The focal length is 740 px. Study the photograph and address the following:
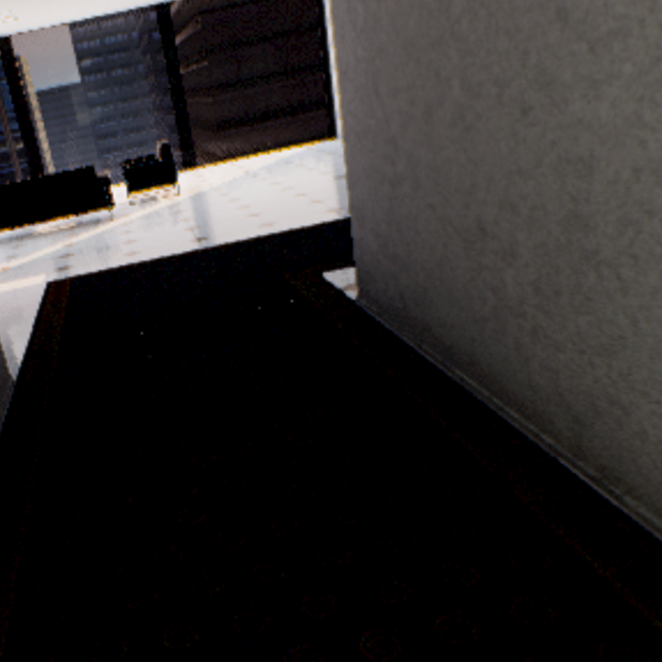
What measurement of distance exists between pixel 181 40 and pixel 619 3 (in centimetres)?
8757

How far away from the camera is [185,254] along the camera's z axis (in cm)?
734

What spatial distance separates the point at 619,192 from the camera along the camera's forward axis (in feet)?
7.73

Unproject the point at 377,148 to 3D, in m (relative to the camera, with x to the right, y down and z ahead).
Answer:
(0.18, -0.93, 4.18)

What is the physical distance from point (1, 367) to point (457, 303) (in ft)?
8.52

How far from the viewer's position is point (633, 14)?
2195 millimetres

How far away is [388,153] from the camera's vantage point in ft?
13.2

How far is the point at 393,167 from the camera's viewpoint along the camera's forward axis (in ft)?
13.1

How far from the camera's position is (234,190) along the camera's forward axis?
11231 mm

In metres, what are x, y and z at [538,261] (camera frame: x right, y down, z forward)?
(0.68, -0.21, 2.83)

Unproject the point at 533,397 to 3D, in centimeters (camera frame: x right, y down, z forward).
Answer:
(73, 28, 302)

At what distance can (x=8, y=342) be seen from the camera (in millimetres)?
5315

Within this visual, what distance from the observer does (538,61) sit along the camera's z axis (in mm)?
2628

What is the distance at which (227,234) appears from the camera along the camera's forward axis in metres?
8.08
